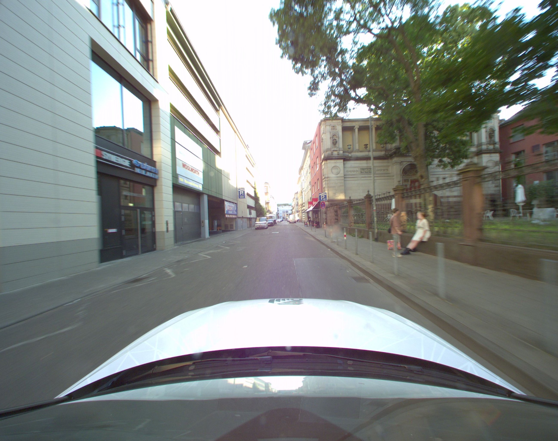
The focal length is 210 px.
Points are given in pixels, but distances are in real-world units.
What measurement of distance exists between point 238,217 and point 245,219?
5825mm

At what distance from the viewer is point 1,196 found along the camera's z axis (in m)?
5.11

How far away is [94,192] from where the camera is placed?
7.49 m

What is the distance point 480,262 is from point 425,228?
2.18m

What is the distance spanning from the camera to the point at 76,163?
22.6 feet

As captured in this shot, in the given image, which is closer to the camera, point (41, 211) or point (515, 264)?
point (515, 264)

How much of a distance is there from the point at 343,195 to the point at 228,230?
51.9 ft

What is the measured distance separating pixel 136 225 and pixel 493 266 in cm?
1343

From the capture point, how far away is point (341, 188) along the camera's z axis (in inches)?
953

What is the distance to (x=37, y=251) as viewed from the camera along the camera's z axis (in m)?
5.74

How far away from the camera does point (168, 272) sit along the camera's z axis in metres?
6.69

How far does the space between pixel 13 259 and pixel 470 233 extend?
38.2 ft

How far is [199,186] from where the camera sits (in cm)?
1746

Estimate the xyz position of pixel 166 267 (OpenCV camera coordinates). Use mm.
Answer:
(-4297, 1746, 7698)

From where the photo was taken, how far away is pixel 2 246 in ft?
16.7

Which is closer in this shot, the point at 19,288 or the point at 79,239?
the point at 19,288

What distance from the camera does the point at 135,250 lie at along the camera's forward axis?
38.6 feet

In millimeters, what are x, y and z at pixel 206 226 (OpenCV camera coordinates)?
(-6899, 630, 18955)

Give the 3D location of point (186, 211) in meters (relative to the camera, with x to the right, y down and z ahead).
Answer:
(-7.41, -0.62, 16.05)

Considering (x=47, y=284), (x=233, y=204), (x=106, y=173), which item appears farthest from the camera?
(x=233, y=204)

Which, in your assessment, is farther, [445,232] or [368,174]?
[368,174]

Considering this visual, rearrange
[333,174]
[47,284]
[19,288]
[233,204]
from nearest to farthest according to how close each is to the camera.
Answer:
[19,288], [47,284], [333,174], [233,204]

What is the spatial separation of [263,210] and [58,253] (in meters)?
44.0
